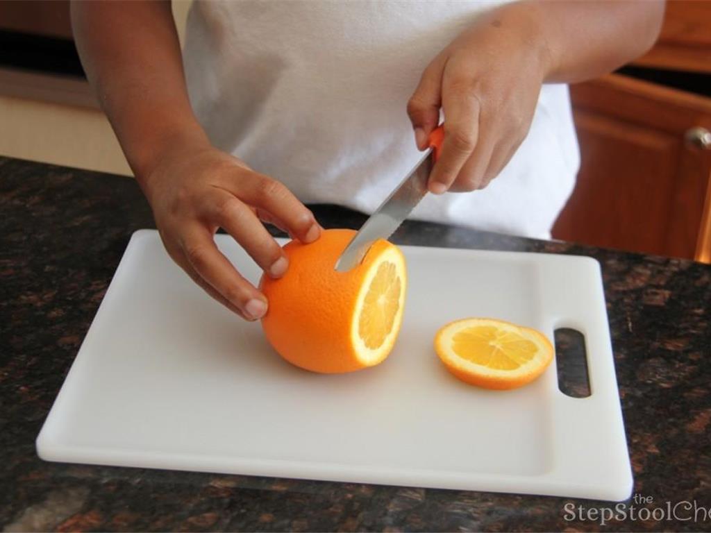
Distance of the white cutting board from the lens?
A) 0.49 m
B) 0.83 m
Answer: B
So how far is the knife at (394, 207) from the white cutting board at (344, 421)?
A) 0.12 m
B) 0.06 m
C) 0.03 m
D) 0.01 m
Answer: A
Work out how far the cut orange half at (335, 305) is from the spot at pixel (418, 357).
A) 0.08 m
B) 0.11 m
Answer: A
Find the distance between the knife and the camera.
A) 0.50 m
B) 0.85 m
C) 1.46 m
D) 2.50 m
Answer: B
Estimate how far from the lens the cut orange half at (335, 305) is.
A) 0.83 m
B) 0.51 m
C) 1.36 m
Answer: A
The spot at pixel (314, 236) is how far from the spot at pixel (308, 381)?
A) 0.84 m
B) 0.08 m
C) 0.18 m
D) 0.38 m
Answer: B
